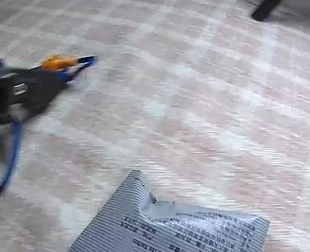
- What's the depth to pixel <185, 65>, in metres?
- 0.204 metres.
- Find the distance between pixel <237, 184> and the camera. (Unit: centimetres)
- 14.0 centimetres.
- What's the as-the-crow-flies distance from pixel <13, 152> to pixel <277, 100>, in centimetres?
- 16.1 centimetres.
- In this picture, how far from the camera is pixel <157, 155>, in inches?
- 5.9 inches.
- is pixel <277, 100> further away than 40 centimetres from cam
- No.
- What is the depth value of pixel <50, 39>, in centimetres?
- 23.2 centimetres.
